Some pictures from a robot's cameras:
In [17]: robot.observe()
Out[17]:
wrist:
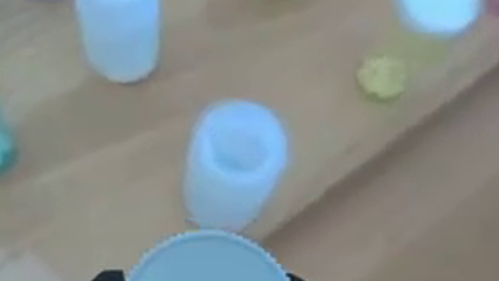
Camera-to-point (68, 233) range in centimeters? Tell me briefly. Depth: 24.7 centimeters.
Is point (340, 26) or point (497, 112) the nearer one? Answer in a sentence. Point (340, 26) is closer.
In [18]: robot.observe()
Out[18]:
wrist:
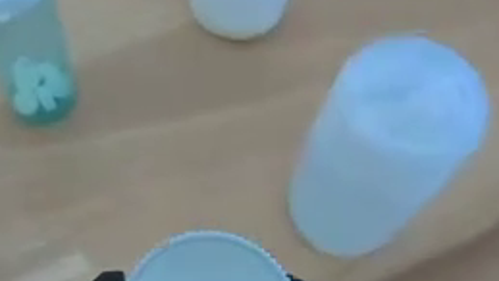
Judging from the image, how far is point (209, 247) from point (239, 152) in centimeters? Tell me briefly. About 10.6 centimeters apart.
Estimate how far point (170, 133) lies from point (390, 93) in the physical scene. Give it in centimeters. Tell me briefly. Estimated: 7.9 centimeters.
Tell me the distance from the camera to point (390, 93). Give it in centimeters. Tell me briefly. Roughly 13.8 centimeters.
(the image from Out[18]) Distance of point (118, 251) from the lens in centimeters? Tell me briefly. About 17.6 centimeters from the camera.
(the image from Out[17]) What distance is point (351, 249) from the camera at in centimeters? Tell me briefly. 31.0 centimeters or so.
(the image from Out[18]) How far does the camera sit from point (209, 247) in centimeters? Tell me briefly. About 9.1 centimeters.
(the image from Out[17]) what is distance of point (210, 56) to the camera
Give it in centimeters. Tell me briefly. Looks like 28.7 centimeters.
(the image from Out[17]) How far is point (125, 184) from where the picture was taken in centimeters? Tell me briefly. Roughly 25.9 centimeters.
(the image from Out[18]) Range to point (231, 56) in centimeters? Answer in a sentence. I'd say 21.1 centimeters.
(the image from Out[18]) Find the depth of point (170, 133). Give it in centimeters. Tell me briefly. Looks like 19.6 centimeters.
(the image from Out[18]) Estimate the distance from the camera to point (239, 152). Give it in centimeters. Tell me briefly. 19.6 centimeters.
